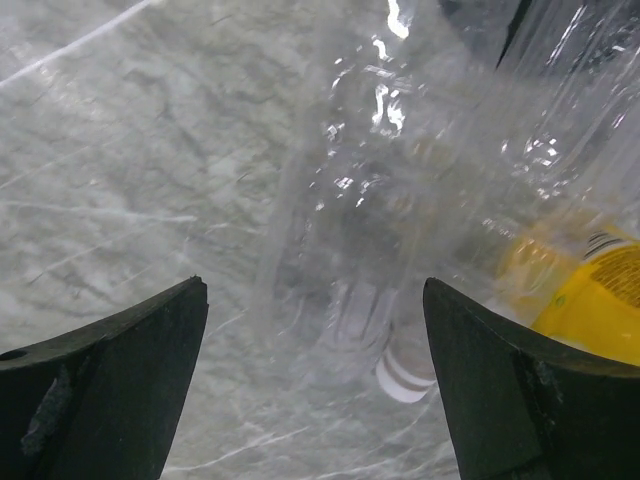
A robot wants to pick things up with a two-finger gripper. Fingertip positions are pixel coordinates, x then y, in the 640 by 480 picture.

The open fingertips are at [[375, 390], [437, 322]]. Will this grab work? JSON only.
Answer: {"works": true}

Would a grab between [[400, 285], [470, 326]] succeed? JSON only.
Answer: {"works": false, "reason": "misses"}

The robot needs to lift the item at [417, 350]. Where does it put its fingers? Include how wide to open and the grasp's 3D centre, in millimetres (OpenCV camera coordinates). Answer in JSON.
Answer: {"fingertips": [[354, 371], [439, 335]], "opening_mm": 52, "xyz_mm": [39, 65, 221]}

